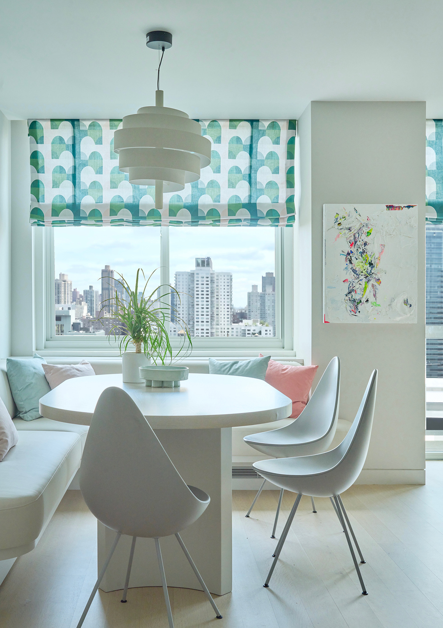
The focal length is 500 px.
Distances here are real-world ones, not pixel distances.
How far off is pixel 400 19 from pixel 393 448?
107 inches

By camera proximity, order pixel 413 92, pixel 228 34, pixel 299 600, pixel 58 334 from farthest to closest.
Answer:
pixel 58 334
pixel 413 92
pixel 228 34
pixel 299 600

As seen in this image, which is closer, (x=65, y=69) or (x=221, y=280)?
(x=65, y=69)

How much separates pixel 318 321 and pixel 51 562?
229cm

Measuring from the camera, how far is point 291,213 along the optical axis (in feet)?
13.3

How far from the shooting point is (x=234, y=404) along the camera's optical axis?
72.1 inches

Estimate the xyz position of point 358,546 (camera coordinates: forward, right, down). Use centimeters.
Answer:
(229, 62, 105)

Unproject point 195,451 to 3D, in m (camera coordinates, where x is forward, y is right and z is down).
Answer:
(2.06, -0.10, 0.56)

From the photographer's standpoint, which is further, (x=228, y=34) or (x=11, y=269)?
(x=11, y=269)

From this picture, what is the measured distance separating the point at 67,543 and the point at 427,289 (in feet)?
10.8

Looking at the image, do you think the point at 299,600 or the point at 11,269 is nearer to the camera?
the point at 299,600

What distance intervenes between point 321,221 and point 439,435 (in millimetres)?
2087

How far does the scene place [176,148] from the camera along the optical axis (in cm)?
204

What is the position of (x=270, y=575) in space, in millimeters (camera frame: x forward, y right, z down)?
(2125, 205, 1100)

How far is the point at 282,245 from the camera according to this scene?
4.30 meters

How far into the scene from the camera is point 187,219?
4.08 metres

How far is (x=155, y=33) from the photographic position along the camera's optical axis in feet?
8.85

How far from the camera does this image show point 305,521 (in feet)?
9.34

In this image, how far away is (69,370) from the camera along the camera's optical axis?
348 cm

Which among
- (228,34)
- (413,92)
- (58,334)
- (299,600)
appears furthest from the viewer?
(58,334)

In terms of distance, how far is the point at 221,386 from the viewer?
7.60ft

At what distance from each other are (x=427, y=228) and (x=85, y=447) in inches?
141

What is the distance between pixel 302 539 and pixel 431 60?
2.86 meters
